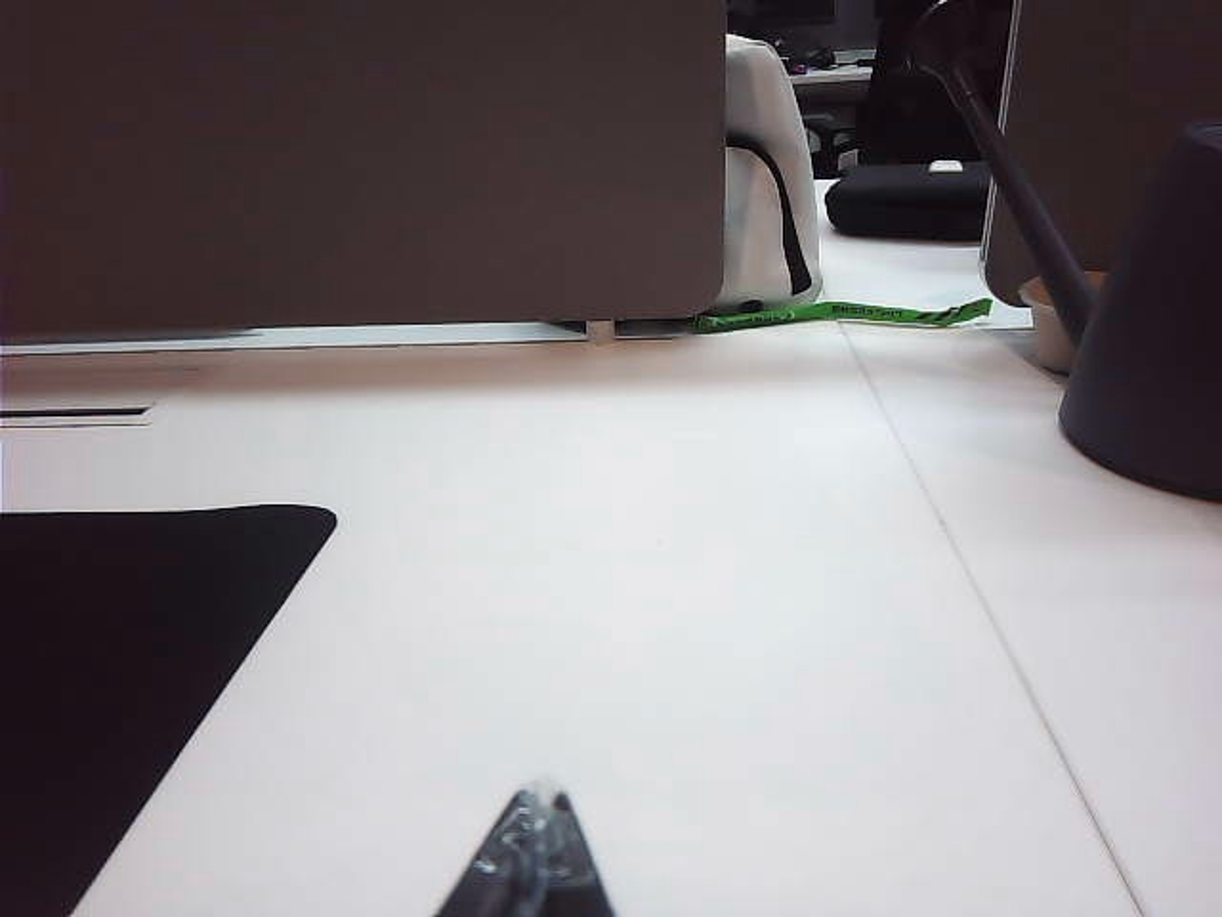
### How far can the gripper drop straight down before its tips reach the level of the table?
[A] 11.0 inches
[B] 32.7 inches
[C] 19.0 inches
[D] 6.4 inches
[D]

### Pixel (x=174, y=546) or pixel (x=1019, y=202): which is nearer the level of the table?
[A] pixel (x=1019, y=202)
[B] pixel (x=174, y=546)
[B]

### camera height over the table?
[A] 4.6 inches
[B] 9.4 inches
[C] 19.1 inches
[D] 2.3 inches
[B]

